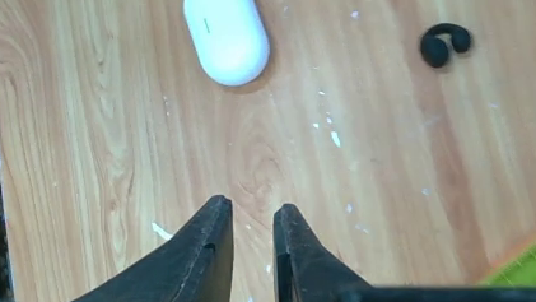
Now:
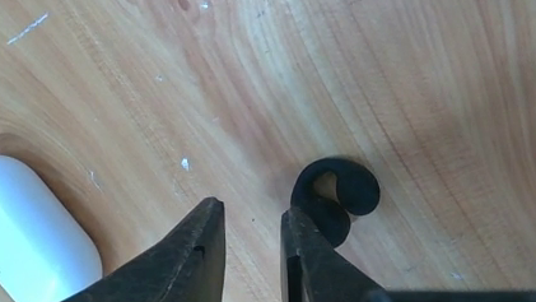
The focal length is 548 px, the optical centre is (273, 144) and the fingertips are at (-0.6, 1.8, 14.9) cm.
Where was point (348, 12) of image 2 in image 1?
out of view
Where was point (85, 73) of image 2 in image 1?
out of view
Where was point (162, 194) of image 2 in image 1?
[330, 29]
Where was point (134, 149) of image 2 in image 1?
[324, 0]
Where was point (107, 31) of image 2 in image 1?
out of view
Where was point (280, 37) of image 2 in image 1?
out of view
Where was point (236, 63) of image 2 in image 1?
out of view
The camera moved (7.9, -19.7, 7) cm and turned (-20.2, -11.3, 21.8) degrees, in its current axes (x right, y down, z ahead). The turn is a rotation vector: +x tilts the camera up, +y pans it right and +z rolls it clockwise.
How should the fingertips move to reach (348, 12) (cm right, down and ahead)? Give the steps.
In image 1: out of view, so can't triangulate
Depth by eye: about 14.2 cm
Right of the camera = (x - centre x) * depth / focal length = (348 - 273) * 14.2 / 548 = 1.9 cm
Down from the camera = (y - centre y) * depth / focal length = (12 - 144) * 14.2 / 548 = -3.4 cm
From the fingertips = (right, down, depth) - fingertips = (1.9, -3.4, 14.2) - (-0.6, 1.8, 14.9) = (2.5, -5.2, -0.7) cm
Would the fingertips close on that exact spot? no
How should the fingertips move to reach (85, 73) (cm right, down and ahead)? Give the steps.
In image 1: out of view, so can't triangulate
Depth by eye: about 18.0 cm
Right of the camera = (x - centre x) * depth / focal length = (85 - 273) * 18.0 / 548 = -6.2 cm
Down from the camera = (y - centre y) * depth / focal length = (73 - 144) * 18.0 / 548 = -2.3 cm
From the fingertips = (right, down, depth) - fingertips = (-6.2, -2.3, 18.0) - (-0.6, 1.8, 14.9) = (-5.6, -4.1, 3.1) cm
Would the fingertips close on that exact spot? no
